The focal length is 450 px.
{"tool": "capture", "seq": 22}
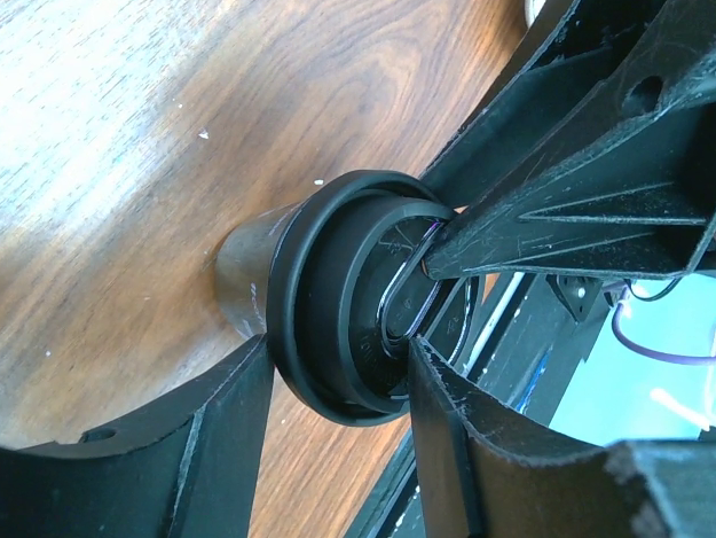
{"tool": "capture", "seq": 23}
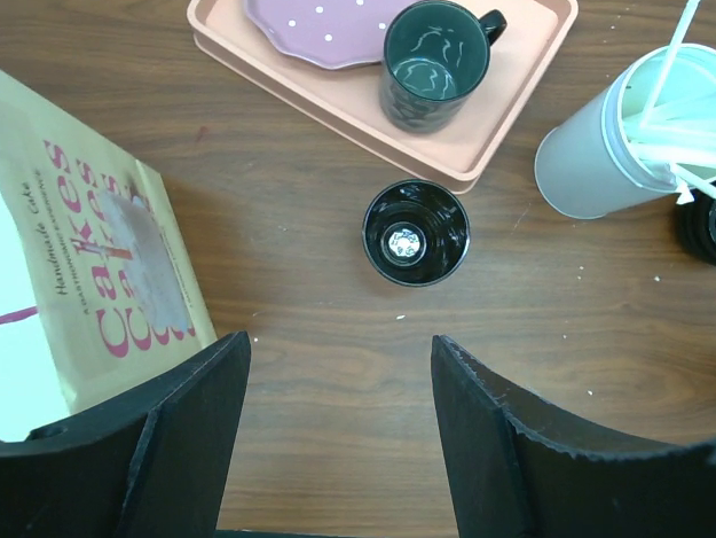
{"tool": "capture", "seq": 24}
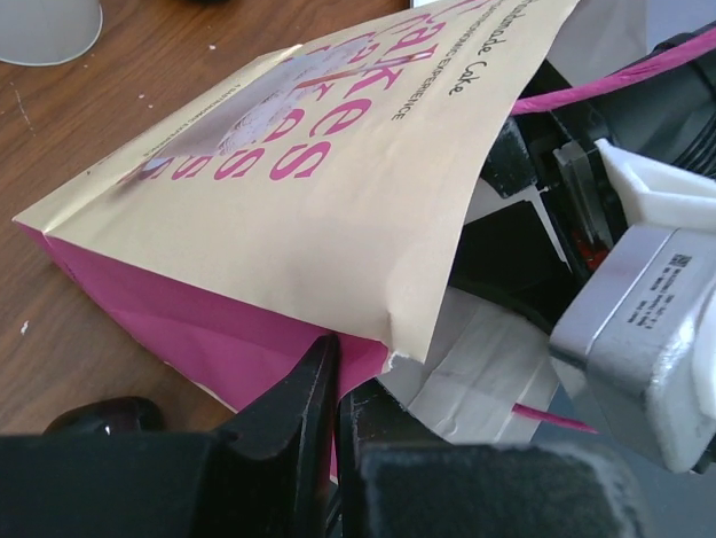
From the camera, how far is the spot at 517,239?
21.5 centimetres
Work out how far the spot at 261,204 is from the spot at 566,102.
10.1 centimetres
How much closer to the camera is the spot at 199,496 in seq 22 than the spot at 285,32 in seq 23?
37.2 centimetres
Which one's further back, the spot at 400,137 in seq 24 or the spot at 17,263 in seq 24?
The spot at 17,263 in seq 24
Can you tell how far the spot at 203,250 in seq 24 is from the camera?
15.1 centimetres
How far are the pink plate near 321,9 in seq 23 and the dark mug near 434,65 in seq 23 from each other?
13.0 centimetres
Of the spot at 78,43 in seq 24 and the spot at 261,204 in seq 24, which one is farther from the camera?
The spot at 78,43 in seq 24
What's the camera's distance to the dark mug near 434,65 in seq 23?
43.6 centimetres
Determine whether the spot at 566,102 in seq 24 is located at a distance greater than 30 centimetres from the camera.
No
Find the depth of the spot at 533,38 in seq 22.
13.6 centimetres
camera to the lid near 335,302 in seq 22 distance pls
12.5 centimetres
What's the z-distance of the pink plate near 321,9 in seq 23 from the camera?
45.1 centimetres
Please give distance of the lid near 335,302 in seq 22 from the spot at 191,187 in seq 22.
11.7 centimetres
